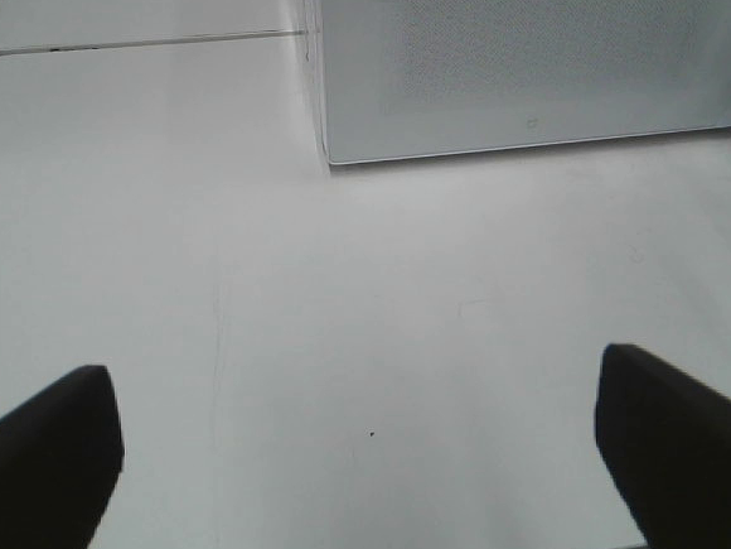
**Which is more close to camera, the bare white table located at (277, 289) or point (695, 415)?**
I'd say point (695, 415).

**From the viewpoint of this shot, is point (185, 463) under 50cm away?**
Yep

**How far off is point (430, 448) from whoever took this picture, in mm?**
Its depth is about 379mm.

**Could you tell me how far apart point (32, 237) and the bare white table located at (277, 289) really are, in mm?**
Looks like 206mm.

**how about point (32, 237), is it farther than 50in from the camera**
Nope

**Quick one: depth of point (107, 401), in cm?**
11.8cm, roughly.

